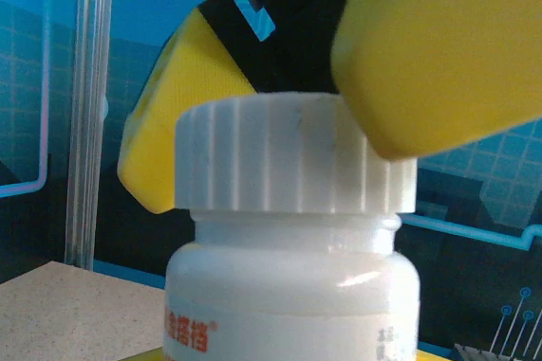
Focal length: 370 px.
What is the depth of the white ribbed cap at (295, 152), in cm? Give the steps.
Physical size ~ 1.6 cm
Edges: (294, 213), (297, 93)
Apparent size = sqrt((297 - 294)**2 + (213 - 93)**2) = 120 px
Depth = focal length * physical size / apparent size = 370 * 1.6 / 120 = 4.9 cm
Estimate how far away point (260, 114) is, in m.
0.049
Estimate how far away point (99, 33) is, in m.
0.610
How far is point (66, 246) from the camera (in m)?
0.700
